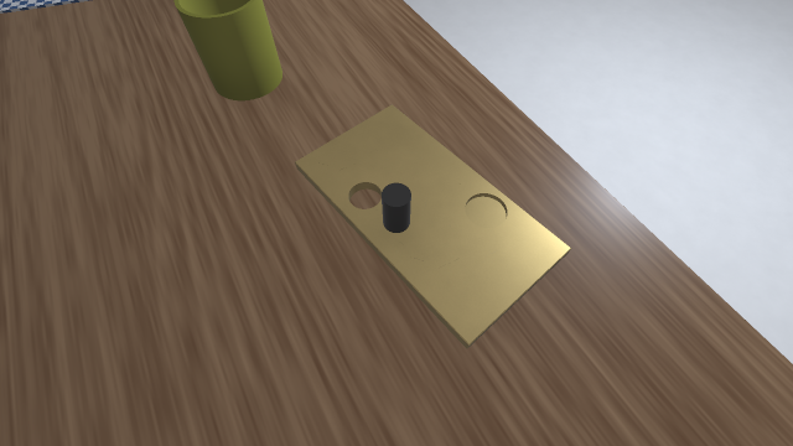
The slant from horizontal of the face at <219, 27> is 90°.
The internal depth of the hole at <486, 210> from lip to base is 0.004m.
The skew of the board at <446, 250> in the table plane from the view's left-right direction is 49°.
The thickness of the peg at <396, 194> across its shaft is 0.018m.
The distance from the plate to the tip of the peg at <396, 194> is 0.030m.
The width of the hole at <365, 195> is 0.023m.
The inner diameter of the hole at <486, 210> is 0.028m.
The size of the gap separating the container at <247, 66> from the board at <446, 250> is 0.086m.
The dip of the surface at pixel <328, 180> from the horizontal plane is 0°.
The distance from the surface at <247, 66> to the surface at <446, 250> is 0.213m.
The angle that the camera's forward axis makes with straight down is 32°.
